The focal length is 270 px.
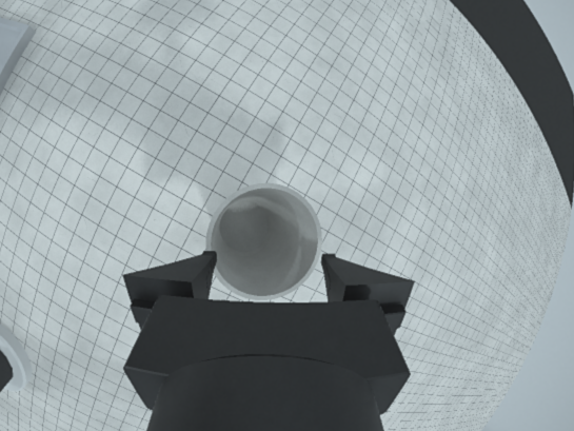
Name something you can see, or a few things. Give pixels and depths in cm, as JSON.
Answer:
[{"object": "cup", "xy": [264, 241], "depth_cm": 25.1}]

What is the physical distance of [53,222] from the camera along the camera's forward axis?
0.627 feet

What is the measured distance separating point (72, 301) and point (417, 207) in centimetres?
39.7

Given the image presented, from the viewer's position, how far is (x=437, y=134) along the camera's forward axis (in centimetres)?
31.8

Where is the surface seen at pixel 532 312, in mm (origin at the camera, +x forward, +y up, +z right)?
(498, -267, 658)

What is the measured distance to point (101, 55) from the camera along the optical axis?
19.0 centimetres

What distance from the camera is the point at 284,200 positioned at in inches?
7.43

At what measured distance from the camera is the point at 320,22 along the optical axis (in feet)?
0.84

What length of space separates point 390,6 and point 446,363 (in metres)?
0.56

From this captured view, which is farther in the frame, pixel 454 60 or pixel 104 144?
pixel 454 60

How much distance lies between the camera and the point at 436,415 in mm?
394

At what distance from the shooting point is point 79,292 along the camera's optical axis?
20.3cm

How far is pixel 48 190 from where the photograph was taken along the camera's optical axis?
0.615 ft

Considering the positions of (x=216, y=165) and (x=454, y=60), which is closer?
(x=216, y=165)

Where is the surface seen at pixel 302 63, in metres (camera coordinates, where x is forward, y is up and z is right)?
(0.254, 0.156, 0.018)

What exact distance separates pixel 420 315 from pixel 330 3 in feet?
1.37

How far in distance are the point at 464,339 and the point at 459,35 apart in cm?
52.6
